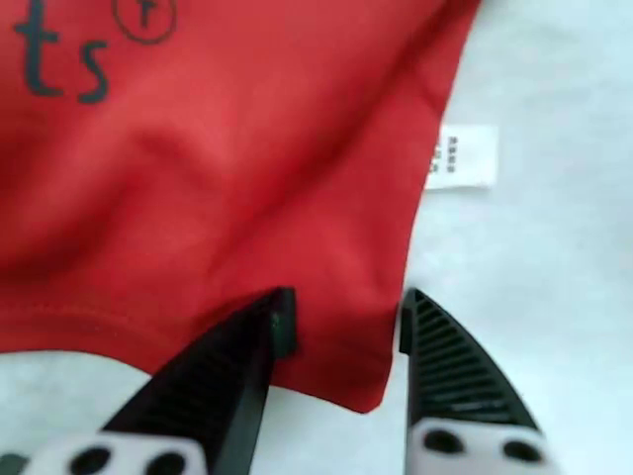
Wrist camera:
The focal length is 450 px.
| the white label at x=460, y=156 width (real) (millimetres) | 16 |
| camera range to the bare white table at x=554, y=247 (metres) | 0.12 |
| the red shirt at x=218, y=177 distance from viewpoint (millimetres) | 115 |
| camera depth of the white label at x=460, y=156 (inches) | 4 |
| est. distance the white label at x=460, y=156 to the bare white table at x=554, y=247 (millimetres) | 35 |
